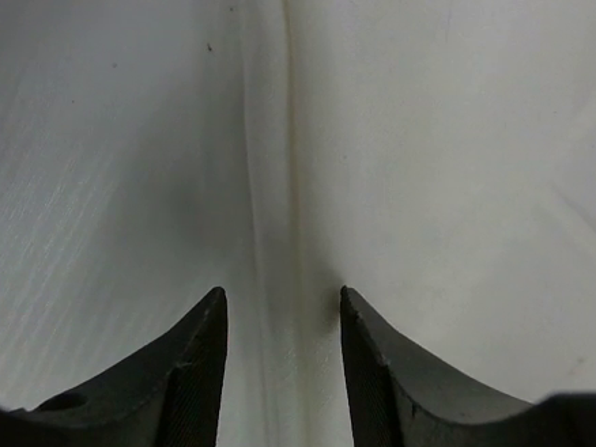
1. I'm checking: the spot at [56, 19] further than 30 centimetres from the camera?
no
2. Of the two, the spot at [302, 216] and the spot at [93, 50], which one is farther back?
the spot at [302, 216]
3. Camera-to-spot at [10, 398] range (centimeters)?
14.5 centimetres
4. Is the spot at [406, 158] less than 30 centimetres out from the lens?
yes
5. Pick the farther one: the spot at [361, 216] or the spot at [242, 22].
the spot at [361, 216]
